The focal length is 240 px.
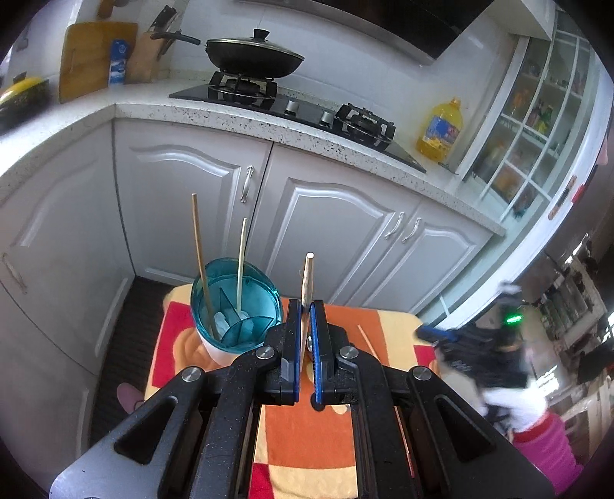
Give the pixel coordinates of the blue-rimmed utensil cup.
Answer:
(234, 323)

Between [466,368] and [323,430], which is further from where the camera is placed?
[323,430]

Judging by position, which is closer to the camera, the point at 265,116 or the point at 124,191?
the point at 265,116

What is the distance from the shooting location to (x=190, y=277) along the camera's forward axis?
830 mm

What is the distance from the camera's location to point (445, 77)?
756 millimetres

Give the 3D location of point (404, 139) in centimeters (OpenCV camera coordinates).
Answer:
(50.4, -56.3, 101.6)

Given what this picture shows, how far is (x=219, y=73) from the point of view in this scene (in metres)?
0.591

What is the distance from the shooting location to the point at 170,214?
624 millimetres

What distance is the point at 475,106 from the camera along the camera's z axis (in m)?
0.828

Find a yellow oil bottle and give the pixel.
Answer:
[441, 131]

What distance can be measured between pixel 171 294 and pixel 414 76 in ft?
4.053

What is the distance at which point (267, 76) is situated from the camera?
57.8 centimetres

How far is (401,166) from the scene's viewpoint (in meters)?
0.564

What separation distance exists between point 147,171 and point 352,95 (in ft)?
2.895

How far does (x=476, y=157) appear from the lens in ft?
2.907

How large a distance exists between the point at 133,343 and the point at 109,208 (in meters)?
0.483

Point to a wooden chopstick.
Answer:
(308, 278)

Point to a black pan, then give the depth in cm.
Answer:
[253, 58], 47.9 cm

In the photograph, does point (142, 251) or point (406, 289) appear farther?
point (406, 289)

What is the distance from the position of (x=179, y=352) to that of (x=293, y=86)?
1038 mm

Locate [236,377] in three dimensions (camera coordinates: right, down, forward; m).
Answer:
(-0.021, 0.040, 0.066)
